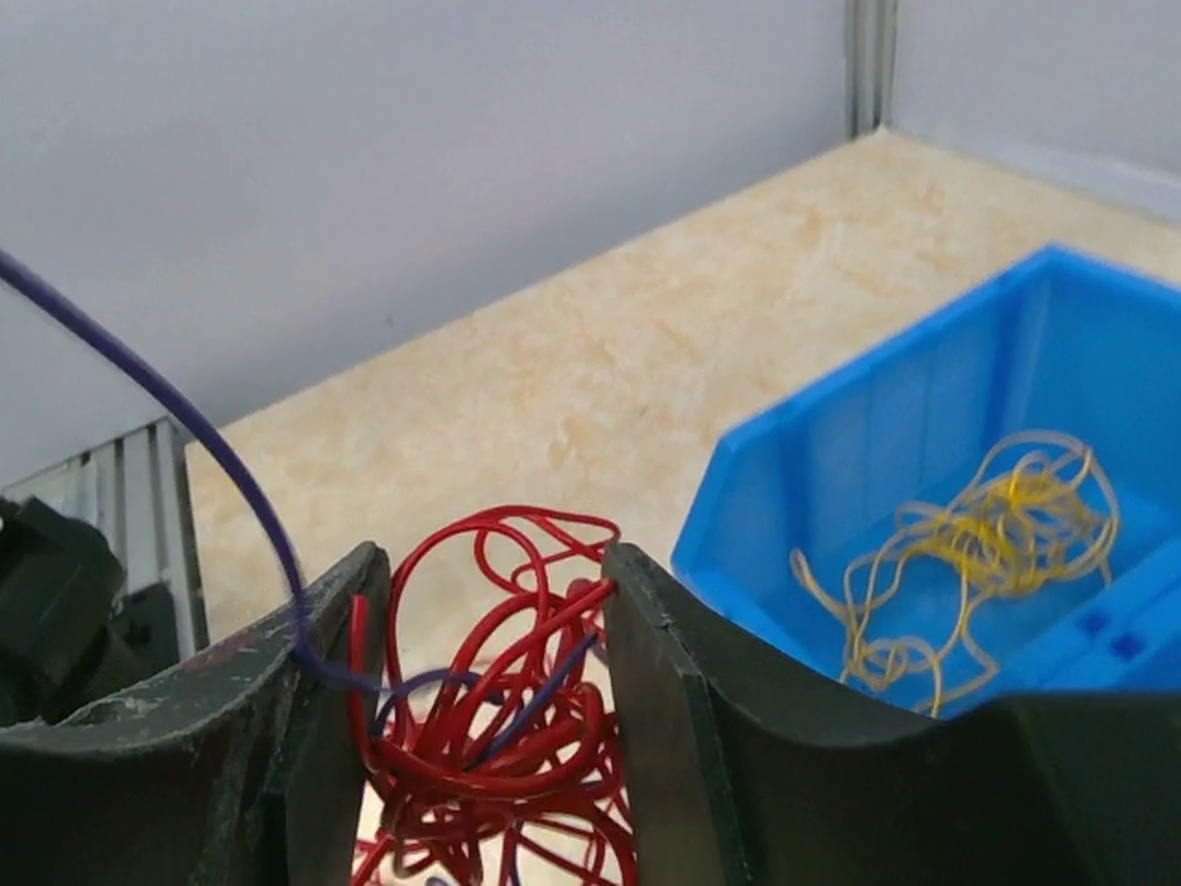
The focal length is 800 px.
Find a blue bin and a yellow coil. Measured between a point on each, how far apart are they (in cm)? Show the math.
Blue bin: pixel (1082, 351), depth ≈ 38.5 cm
Yellow coil: pixel (1017, 534), depth ≈ 35.5 cm
Offset in the image plane ≈ 10.0 cm
Depth offset = 38.5 − 35.5 = 3.0 cm
Straight-line distance = √(offset in the image plane² + depth offset²) = √(10.0² + 3.0²) = 10.4 cm
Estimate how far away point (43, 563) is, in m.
0.373
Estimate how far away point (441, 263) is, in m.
0.714
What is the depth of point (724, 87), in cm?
72.7
